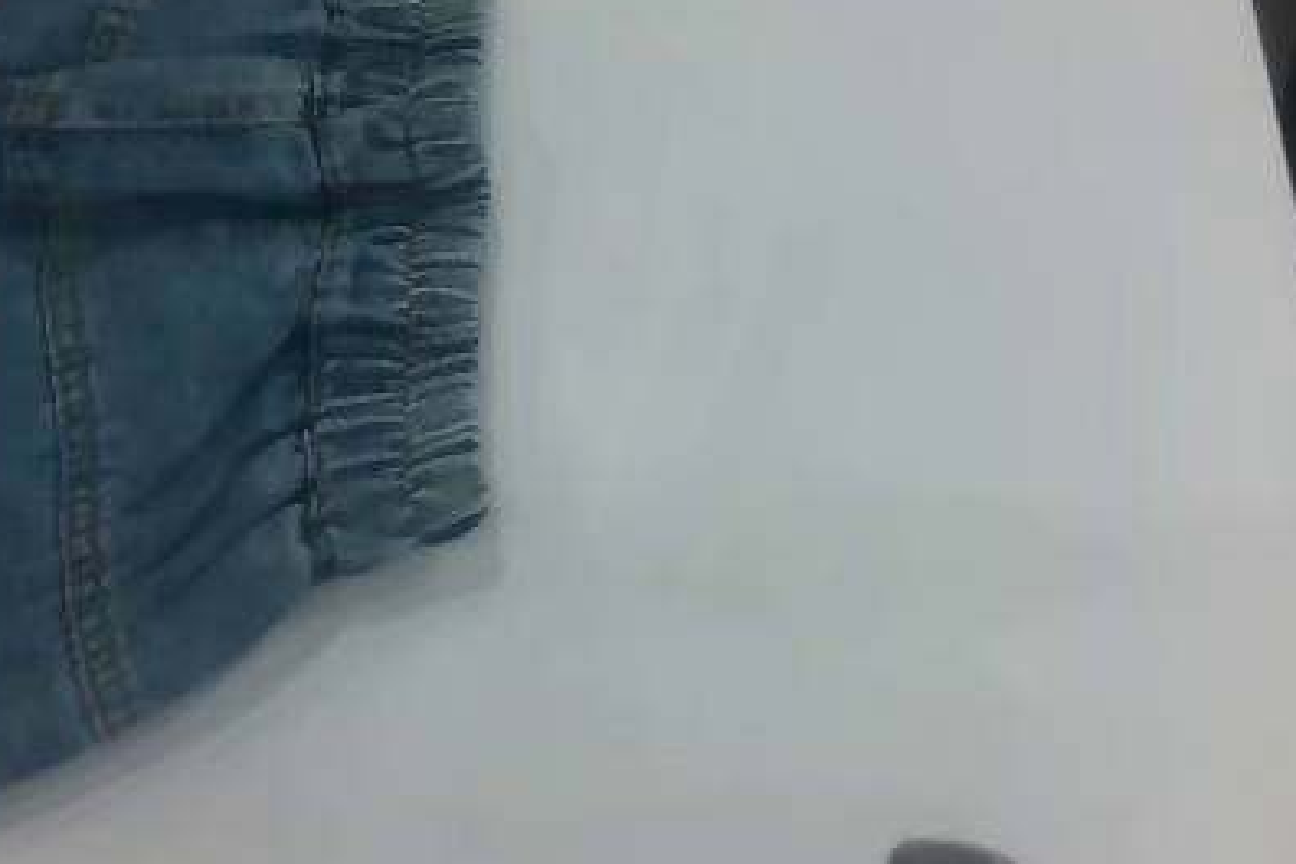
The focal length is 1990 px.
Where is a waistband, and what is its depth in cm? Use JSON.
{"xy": [397, 109], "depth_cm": 50.1}
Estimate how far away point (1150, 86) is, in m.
0.532
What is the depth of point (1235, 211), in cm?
51.0
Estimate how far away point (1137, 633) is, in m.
0.444
